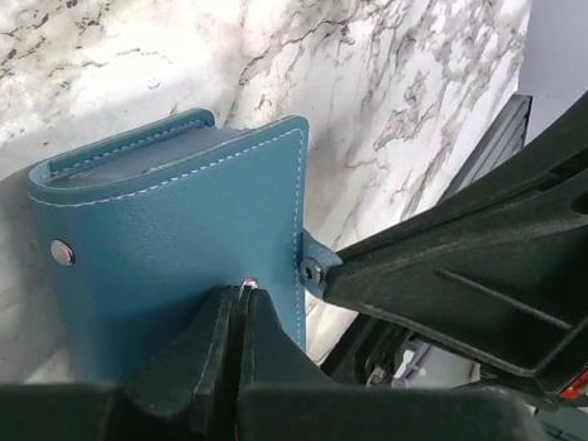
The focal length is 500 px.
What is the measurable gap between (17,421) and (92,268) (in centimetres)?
8.5

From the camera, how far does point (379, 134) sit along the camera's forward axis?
0.926 ft

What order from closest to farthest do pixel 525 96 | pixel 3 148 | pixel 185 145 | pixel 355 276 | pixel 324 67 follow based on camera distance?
1. pixel 3 148
2. pixel 185 145
3. pixel 355 276
4. pixel 324 67
5. pixel 525 96

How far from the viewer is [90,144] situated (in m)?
0.126

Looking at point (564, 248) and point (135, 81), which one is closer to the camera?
point (135, 81)

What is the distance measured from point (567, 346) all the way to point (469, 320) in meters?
0.031

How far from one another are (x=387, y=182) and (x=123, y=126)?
20.6cm

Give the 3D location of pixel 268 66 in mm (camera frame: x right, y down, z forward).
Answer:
(-9, -56, 182)

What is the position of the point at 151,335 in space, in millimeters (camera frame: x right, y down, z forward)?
(-38, 30, 128)

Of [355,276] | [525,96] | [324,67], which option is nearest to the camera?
[355,276]

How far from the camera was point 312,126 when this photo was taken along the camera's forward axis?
0.220 meters

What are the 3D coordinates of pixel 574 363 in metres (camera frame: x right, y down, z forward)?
(0.092, 0.047, 0.165)

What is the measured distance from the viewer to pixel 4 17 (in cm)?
10.1

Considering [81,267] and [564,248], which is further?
[564,248]

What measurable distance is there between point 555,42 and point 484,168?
0.152 meters

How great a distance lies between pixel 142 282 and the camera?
0.120 m

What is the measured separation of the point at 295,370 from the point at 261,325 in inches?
1.05

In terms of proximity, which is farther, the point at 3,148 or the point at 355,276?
the point at 355,276

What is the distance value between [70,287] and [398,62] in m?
0.222

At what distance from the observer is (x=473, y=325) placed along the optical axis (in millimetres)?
177

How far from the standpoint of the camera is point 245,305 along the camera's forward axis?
5.45 inches

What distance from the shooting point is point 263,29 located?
0.570 feet

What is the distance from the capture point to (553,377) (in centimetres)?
17.0
